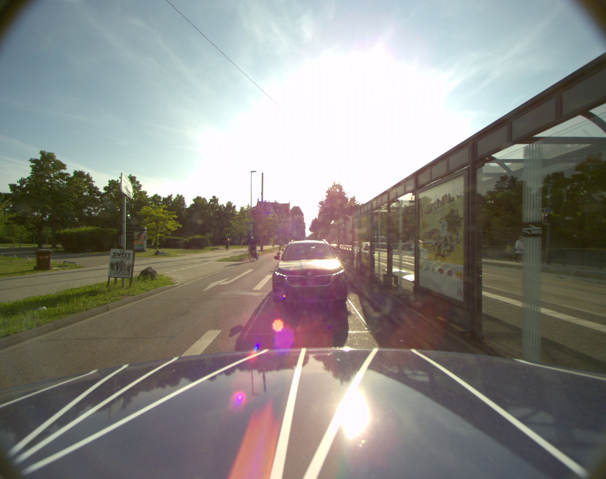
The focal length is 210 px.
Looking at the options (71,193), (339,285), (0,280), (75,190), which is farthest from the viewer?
(75,190)

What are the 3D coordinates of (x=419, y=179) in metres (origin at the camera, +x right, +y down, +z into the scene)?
(2.07, -1.12, 3.82)

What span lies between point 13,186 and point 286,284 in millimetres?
46167

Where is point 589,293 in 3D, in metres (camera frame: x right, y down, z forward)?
(9.32, 1.69, 6.94)

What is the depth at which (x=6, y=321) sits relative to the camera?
4214mm

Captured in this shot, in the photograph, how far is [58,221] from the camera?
30.5 meters

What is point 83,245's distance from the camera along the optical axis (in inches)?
865

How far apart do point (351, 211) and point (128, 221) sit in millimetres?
41593

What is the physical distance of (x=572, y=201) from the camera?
19053mm

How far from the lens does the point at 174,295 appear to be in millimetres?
6803

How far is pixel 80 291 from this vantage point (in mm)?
6610

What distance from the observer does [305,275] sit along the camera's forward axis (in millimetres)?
4602

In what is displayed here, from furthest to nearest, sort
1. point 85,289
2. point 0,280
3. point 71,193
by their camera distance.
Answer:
point 71,193 > point 0,280 > point 85,289

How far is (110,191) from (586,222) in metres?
67.8

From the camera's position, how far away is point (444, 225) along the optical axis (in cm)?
318

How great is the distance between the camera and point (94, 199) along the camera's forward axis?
34123 mm

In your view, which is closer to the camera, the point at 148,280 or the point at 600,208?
the point at 148,280

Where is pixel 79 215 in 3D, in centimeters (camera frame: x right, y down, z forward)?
(-3549, -411, 3357)

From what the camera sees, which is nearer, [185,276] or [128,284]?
[128,284]

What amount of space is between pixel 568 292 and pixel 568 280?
107 inches

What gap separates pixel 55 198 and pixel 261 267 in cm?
4024

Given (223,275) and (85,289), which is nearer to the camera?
(85,289)

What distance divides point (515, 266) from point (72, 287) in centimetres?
1987
